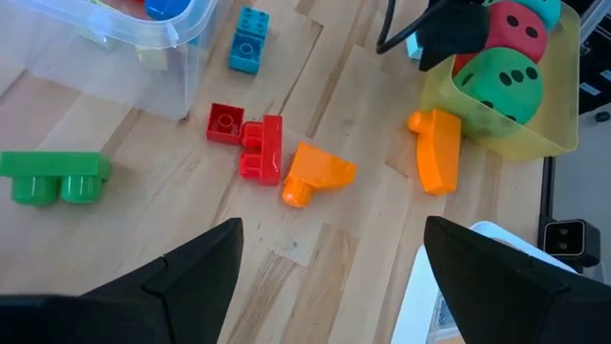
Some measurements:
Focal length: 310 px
The true width of the orange block at pixel (435, 124) is 4.8 cm.
In reality, between the orange block at pixel (435, 124) and the red block at pixel (262, 133), the bigger object is the orange block.
In the depth comparison of the orange block at pixel (435, 124) and the red block at pixel (262, 133), the closer one is the red block.
